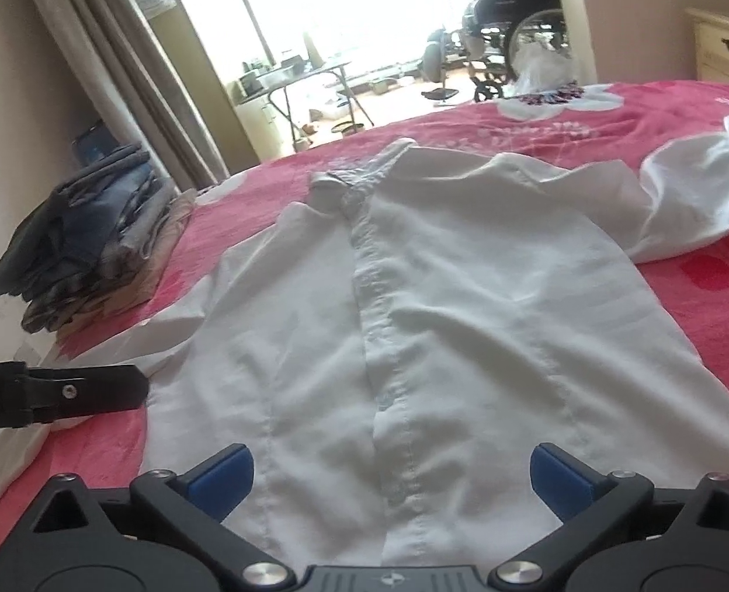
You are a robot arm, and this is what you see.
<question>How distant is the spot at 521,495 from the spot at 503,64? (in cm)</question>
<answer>203.0 cm.</answer>
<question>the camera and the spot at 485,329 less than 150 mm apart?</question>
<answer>Nope.</answer>
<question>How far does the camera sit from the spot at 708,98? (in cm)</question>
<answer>45.8 cm.</answer>
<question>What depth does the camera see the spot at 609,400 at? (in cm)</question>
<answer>20.6 cm.</answer>
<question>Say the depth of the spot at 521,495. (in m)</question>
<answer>0.187 m.</answer>
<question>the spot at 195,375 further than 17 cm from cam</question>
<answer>Yep.</answer>
